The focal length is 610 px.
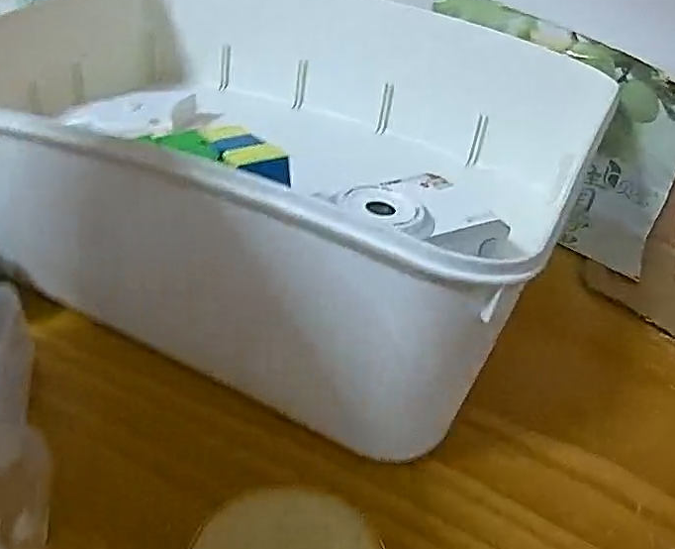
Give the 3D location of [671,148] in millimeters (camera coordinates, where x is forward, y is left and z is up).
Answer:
(304, -184, 84)

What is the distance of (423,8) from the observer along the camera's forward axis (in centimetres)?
33.7

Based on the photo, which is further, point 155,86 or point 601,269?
point 155,86

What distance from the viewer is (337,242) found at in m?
0.139

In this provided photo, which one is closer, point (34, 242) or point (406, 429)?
point (406, 429)

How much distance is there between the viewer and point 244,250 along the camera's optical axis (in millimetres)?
157

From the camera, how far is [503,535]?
17.2 cm

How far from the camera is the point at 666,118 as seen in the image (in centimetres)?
29.6

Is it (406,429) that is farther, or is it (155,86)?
(155,86)

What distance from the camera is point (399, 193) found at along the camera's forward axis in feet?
0.912

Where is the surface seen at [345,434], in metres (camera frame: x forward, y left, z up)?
(0.182, -0.003, -0.048)

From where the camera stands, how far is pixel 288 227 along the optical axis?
0.145 m

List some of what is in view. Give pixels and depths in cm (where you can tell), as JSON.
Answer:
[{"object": "white bin", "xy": [267, 285], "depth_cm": 16.0}, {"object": "colour cube", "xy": [238, 153]}]

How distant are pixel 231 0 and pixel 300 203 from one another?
0.997ft

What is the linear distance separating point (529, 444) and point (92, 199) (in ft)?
0.543

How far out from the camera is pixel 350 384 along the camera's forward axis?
16.8 cm

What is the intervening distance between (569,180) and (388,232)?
0.230 feet

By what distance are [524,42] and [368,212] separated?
152mm
